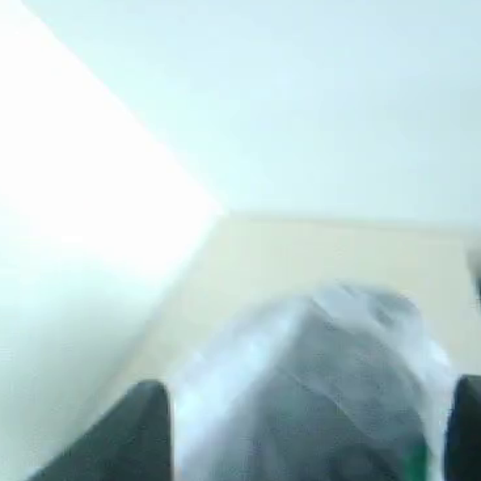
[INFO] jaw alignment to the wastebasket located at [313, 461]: right 0.5 cm, then down 21.0 cm
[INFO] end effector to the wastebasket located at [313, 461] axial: 25.4 cm
